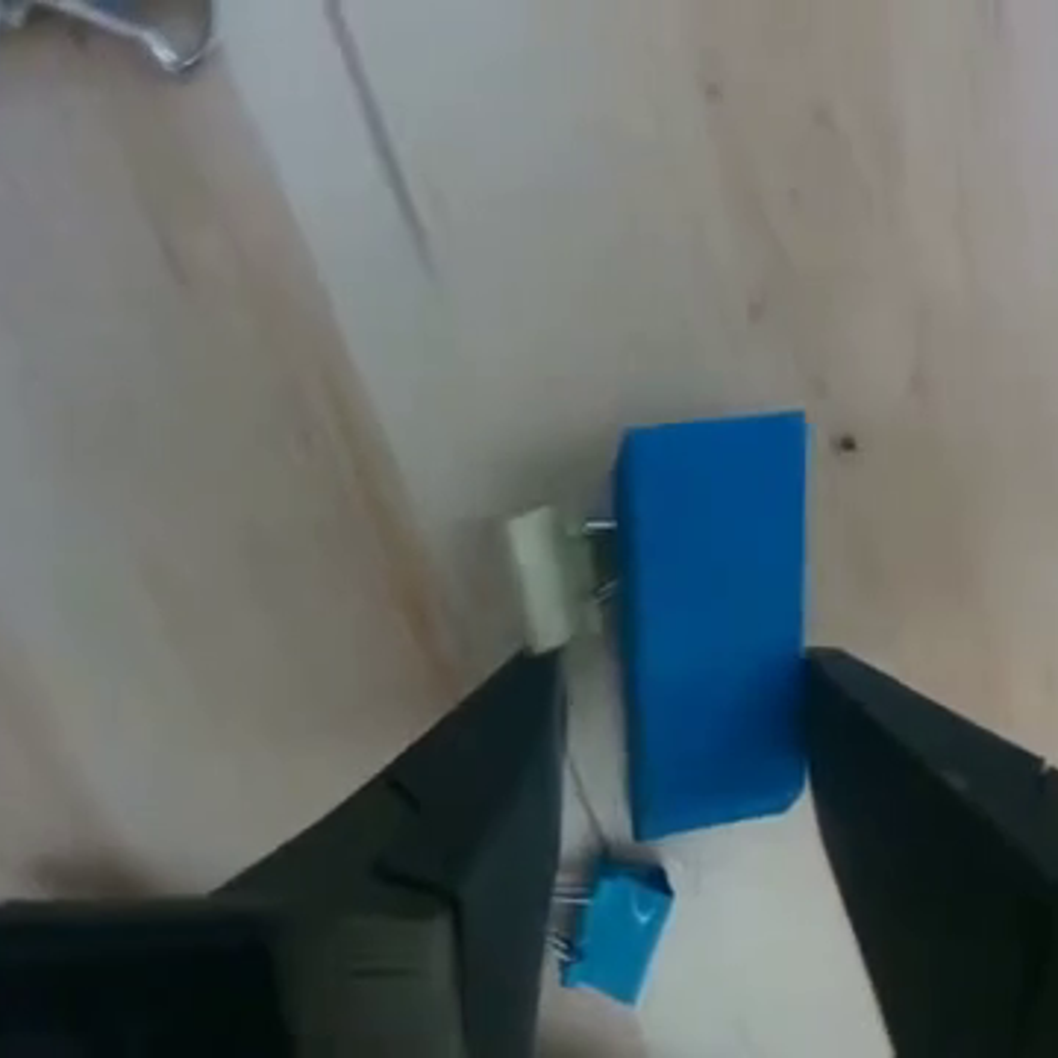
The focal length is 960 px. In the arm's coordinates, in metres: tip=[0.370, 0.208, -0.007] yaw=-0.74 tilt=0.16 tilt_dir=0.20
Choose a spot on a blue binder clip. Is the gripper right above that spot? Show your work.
Blue binder clip: at (712, 612)
Where the gripper would land: (703, 692)
Error right in the image ≈ -0.002 m
Error up in the image ≈ 0.014 m
Image right, in the arm's axes = (cos(yaw), sin(yaw)) = (cos(-0.74), sin(-0.74)) = (0.738, -0.674)
Image up, in the arm's axes = (-sin(yaw), cos(yaw)) = (0.674, 0.738)
Move = error right × image right + error up × image up = -0.002 × (0.738, -0.674) + 0.014 × (0.674, 0.738) = (0.008, 0.012) m
Goal = tip + move = (0.370, 0.208) + (0.008, 0.012) = (0.378, 0.220) m
Length of the move = √(0.008² + 0.012²) = 0.014 m
Lined up (within 0.02 m)? 0.014 < 0.02, so yes
